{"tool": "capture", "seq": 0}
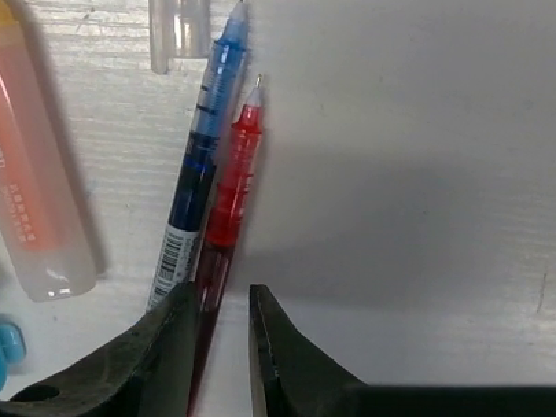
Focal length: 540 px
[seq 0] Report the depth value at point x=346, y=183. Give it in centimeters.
Somewhere near 15.6 cm.

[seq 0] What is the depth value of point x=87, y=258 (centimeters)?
The camera is 15.9 cm from point x=87, y=258.

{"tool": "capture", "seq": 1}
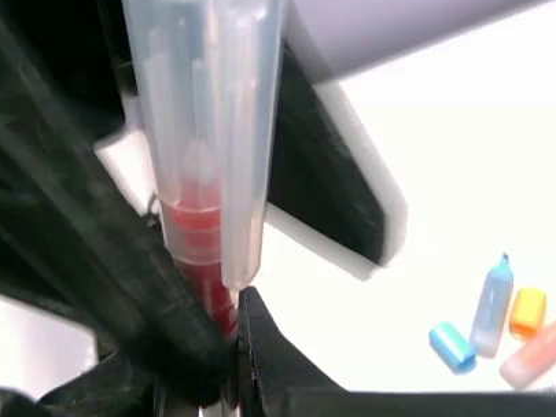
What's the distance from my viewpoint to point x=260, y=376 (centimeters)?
Somewhere near 8.4 cm.

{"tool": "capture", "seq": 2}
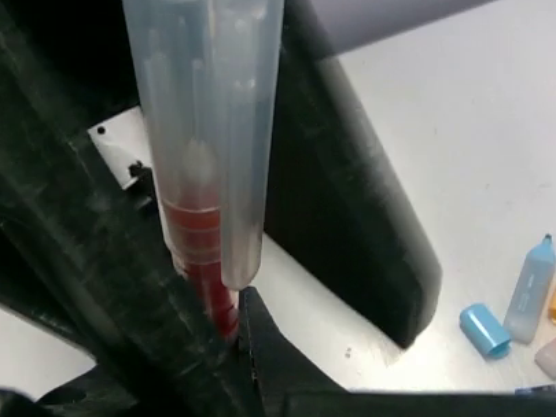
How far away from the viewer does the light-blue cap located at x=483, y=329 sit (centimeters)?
Looks like 44.3 cm.

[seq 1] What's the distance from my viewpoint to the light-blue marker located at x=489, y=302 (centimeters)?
I'd say 49.3 cm.

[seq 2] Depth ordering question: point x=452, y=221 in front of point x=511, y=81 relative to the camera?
Yep

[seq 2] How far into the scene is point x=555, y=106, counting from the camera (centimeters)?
It's roughly 58.1 cm from the lens.

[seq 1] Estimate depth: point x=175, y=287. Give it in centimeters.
I'd estimate 7.5 cm.

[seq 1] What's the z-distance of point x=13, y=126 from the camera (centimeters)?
Around 6.9 cm.

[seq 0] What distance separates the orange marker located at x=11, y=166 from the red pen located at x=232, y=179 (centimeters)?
Around 6.1 cm, point to point.

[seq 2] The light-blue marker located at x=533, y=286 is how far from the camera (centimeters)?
I'd estimate 46.1 cm.

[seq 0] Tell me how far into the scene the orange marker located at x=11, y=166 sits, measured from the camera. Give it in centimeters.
14.4 cm or so.

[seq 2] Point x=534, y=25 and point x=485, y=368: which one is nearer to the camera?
That would be point x=485, y=368.

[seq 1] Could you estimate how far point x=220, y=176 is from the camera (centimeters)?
The depth is 8.2 cm.

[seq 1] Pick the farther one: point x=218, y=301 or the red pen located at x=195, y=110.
Probably point x=218, y=301.

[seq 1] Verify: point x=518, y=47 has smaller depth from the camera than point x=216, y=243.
Nope

